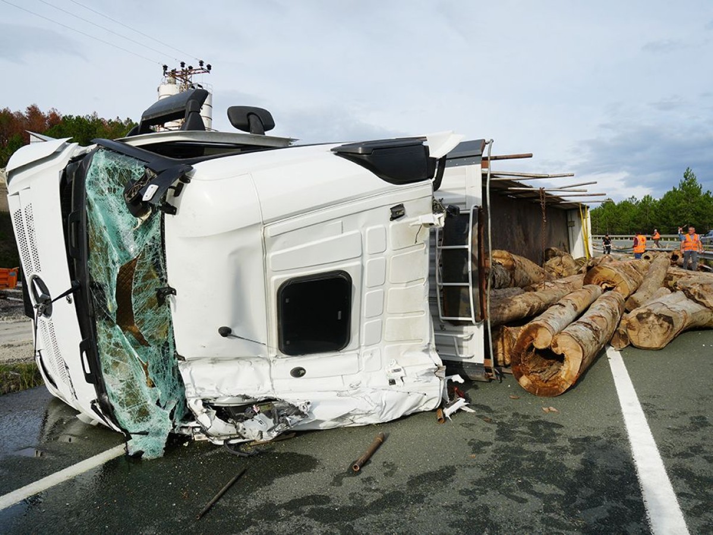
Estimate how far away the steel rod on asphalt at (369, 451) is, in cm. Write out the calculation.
Opposite edges: (385, 433), (352, 471)
Physical size: about 35.9 cm
Size in pixels = sqrt((385 - 352)^2 + (471 - 433)^2) = 50 px
Focal length: about 500 px
Depth = focal length * physical size / size in pixels = 500 * 35.9 / 50 = 359.0 cm
